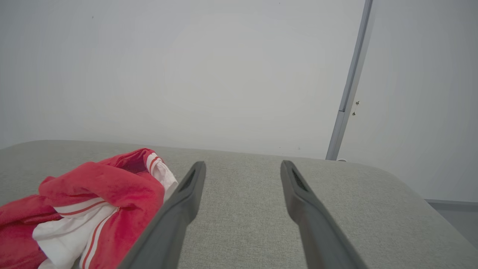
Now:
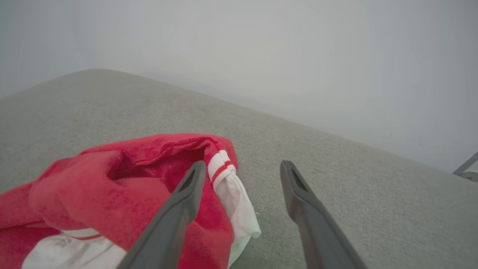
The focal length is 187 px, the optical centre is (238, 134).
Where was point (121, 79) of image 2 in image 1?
[65, 142]
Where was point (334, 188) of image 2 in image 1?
[233, 174]
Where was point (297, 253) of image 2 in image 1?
[207, 204]
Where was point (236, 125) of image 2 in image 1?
[169, 155]
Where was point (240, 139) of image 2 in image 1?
[172, 162]
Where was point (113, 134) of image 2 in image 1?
hidden
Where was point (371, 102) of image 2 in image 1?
[259, 127]
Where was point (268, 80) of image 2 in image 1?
[191, 124]
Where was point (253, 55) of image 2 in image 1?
[177, 109]
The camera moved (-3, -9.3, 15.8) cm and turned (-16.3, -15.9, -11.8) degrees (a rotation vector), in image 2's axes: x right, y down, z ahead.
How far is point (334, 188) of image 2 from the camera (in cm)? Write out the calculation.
In image 1: (233, 174)
Lens distortion: small
Without the rotation = (233, 174) rotated by (16.3, 15.9, 11.8) degrees = (283, 124)
Parallax in y = 124 - 188 = -64 px
Pixels from centre = 124 - 134 = -10 px
Depth = (focal length × move down - pixels from centre × move ahead) / parallax = (187 × (-9.3) - (-10) × 15.8) / (-64) = (-1739.1 - (-158)) / (-64) = -1581.1 / (-64) = 24.7 cm
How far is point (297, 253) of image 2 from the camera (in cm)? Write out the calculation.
In image 1: (207, 204)
Lens distortion: small
Without the rotation = (207, 204) rotated by (16.3, 15.9, 11.8) degrees = (252, 145)
Parallax in y = 145 - 253 = -108 px
Pixels from centre = 145 - 134 = 11 px
Depth = (focal length × move down - pixels from centre × move ahead) / parallax = (187 × (-9.3) - 11 × 15.8) / (-108) = (-1739.1 - 173.8) / (-108) = -1912.9 / (-108) = 17.7 cm
